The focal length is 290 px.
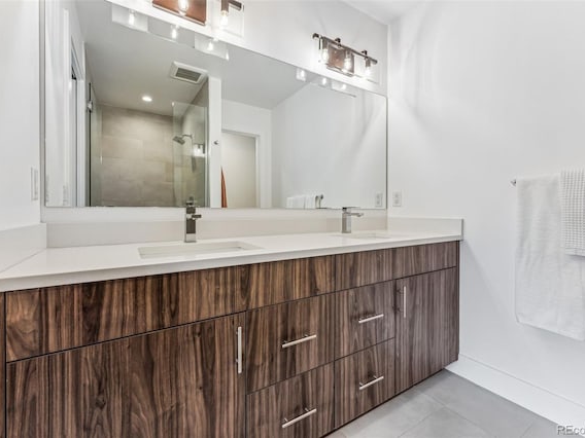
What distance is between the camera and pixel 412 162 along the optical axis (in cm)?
205

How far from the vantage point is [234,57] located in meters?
1.59

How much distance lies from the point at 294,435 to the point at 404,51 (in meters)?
2.40

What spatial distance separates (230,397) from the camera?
0.95 m

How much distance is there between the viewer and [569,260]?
4.26 ft

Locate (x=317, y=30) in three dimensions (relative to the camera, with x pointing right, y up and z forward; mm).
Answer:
(163, 1223, 1894)

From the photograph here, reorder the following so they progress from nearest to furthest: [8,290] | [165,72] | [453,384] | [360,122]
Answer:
[8,290], [165,72], [453,384], [360,122]

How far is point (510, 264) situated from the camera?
1571 millimetres

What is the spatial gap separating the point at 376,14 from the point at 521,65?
1.08 metres

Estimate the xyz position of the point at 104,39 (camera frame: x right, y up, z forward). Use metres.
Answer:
(-0.83, 0.79, 1.30)

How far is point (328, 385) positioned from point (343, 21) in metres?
2.20

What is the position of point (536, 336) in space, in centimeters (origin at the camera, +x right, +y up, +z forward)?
(122, -59, 146)

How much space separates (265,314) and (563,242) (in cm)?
135

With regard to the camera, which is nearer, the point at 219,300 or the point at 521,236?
the point at 219,300

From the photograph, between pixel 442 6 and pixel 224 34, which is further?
pixel 442 6

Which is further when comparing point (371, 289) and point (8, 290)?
point (371, 289)

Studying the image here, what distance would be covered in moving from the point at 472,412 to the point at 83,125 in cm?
223

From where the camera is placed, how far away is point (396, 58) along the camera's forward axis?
2171mm

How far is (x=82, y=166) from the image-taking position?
1.25m

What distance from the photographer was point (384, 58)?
2224 mm

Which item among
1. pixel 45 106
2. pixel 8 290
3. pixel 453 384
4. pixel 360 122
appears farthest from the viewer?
pixel 360 122

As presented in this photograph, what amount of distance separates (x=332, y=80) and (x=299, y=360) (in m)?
1.74

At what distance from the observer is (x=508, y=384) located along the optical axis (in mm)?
1555
